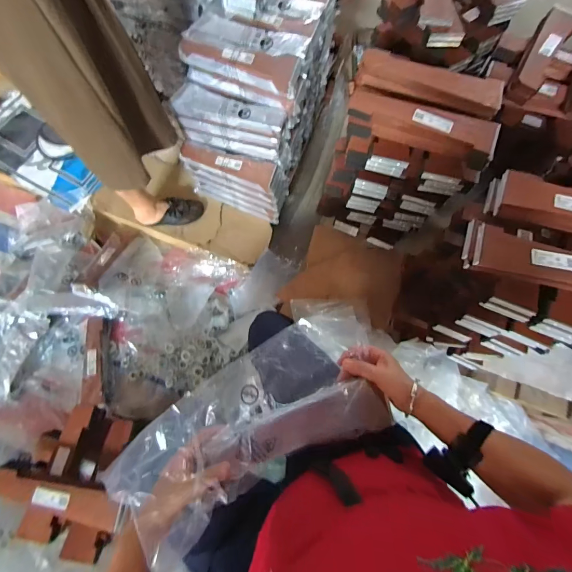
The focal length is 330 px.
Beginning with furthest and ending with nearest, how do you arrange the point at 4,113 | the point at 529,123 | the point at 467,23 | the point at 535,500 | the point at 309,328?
the point at 4,113, the point at 529,123, the point at 467,23, the point at 309,328, the point at 535,500

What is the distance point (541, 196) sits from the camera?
0.602 m

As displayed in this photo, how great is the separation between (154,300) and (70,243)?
33.6cm

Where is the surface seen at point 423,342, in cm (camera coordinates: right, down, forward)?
(37.2, 15.2, 88.8)

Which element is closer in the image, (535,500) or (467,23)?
(535,500)

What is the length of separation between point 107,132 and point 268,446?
72.9 centimetres

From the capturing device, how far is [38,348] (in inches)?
40.92

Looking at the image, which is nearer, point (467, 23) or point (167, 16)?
point (467, 23)

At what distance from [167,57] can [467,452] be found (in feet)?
3.771

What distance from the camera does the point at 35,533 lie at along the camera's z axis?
2.291 feet

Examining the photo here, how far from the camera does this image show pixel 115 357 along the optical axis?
1076 millimetres

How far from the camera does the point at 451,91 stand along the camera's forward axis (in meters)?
0.669

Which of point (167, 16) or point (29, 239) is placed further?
point (29, 239)

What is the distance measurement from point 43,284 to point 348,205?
98.1cm

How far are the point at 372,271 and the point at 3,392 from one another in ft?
3.868

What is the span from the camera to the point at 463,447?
1.436 feet

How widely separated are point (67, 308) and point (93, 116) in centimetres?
62.7

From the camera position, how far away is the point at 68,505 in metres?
0.701

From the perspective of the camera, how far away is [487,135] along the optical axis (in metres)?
0.654

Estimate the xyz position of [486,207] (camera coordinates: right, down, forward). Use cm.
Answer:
(38.9, -15.3, 63.9)

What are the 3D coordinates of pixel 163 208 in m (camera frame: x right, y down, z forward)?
(-0.404, -0.255, 1.083)

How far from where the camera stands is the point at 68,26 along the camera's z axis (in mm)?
548

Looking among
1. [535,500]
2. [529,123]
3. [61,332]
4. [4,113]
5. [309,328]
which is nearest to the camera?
[535,500]
